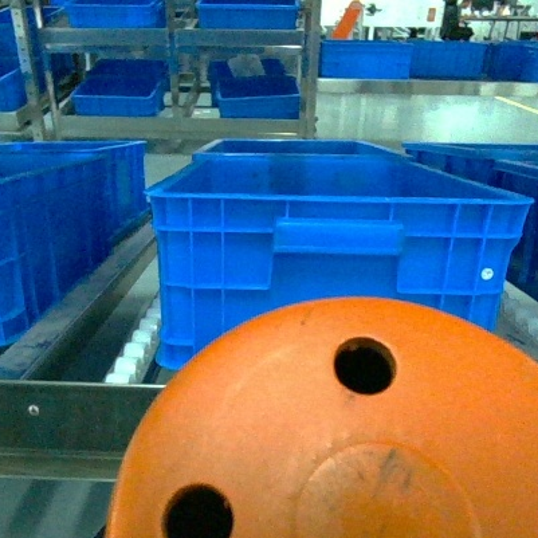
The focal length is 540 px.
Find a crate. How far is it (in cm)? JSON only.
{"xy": [260, 234], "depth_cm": 44.2}
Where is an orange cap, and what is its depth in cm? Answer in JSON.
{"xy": [360, 472], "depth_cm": 7.0}
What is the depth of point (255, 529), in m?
0.069
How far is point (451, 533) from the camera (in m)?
0.067
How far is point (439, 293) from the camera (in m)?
0.465
